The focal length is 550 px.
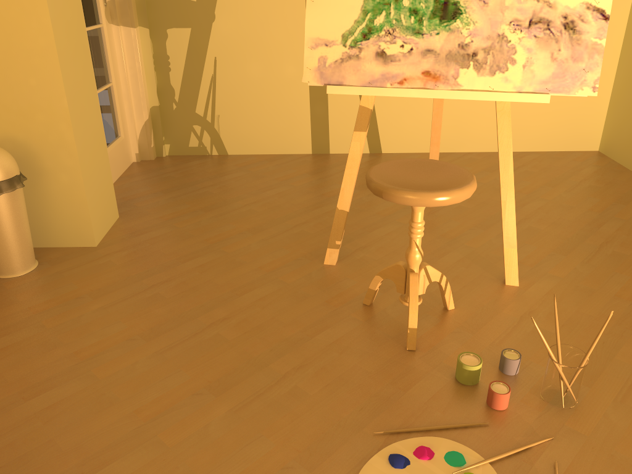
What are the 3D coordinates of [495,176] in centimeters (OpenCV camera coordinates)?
(110, -37, 335)

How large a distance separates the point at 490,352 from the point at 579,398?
293 millimetres

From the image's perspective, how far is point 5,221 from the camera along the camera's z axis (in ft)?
7.09

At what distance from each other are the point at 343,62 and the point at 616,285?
139 cm

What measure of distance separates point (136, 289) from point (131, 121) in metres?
1.73

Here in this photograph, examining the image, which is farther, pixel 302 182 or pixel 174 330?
pixel 302 182

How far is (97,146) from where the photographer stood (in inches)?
99.9

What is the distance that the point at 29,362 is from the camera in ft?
5.79

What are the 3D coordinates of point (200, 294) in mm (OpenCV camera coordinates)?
(-449, 223, 2135)

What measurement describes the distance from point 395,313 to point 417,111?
204cm

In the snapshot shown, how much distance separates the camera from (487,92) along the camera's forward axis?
1953 mm

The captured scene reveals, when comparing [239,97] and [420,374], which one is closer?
[420,374]

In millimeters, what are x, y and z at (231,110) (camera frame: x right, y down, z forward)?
(-561, -845, 3647)

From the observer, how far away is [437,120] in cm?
278

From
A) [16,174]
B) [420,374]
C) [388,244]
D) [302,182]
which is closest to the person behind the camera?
[420,374]

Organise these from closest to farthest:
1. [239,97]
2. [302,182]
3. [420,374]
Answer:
1. [420,374]
2. [302,182]
3. [239,97]

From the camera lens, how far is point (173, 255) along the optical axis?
95.6 inches

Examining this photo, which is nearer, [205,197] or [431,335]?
[431,335]

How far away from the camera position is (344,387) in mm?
1651

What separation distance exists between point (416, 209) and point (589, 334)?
2.48 ft

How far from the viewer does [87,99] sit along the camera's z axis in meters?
2.43

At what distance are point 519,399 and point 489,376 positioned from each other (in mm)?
116

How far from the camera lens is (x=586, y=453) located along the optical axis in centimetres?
142
